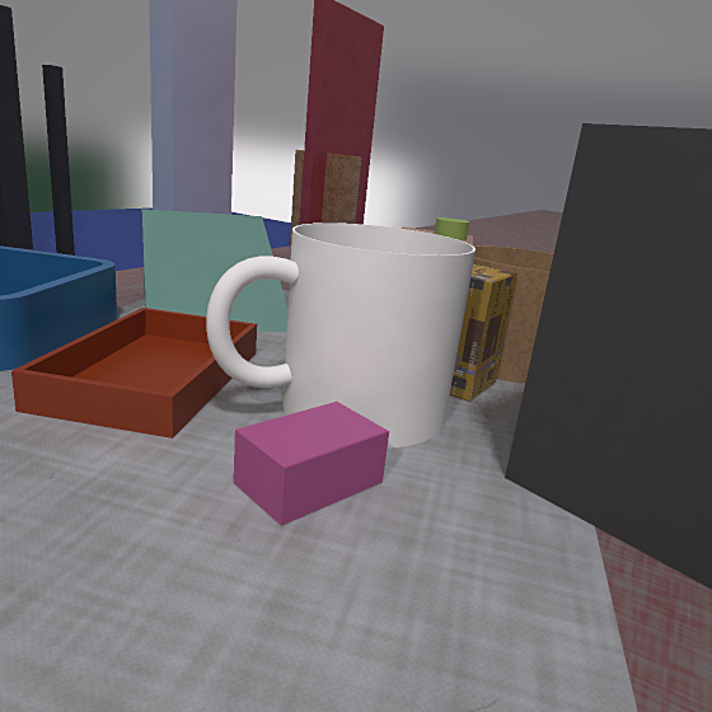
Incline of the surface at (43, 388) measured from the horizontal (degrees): 90 degrees
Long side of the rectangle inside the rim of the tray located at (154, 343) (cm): 10.7 cm
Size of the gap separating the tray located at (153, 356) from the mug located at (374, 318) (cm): 1.4 cm
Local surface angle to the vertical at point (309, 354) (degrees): 1 degree
